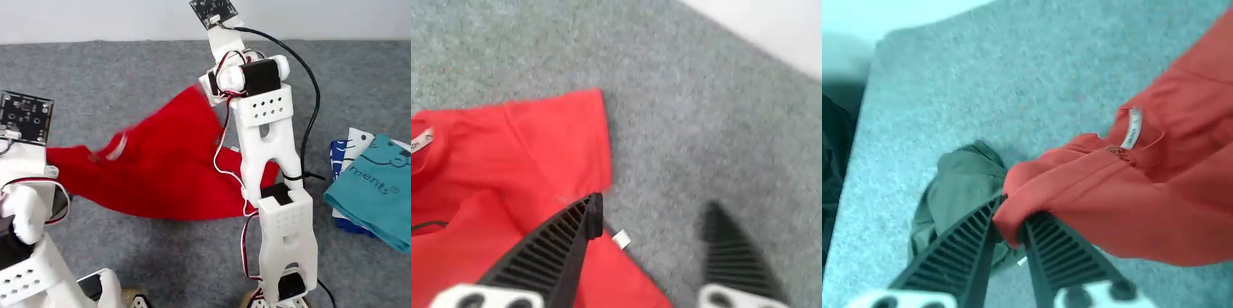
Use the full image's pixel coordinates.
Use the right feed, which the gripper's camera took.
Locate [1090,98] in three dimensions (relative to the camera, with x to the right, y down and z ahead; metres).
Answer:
(0.077, -0.068, 0.353)

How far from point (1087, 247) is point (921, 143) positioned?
0.39 meters

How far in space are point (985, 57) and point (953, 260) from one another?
40.0cm

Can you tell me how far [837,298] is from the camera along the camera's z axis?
0.41 meters

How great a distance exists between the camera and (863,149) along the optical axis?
0.49 metres

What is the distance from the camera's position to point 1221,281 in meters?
0.25

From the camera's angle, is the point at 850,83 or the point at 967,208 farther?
the point at 850,83

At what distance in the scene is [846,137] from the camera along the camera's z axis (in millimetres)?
503

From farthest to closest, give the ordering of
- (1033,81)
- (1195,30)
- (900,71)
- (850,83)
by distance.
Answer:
(850,83) > (900,71) > (1033,81) > (1195,30)

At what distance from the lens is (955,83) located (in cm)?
45.3

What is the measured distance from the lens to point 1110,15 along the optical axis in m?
0.38

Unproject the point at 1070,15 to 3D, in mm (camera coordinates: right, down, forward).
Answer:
(62, -194, 405)

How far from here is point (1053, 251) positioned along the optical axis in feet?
0.32

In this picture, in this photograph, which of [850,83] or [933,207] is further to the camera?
[850,83]

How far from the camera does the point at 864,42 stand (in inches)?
22.36

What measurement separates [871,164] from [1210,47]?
0.47 meters

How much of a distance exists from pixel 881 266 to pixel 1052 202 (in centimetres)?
37.1
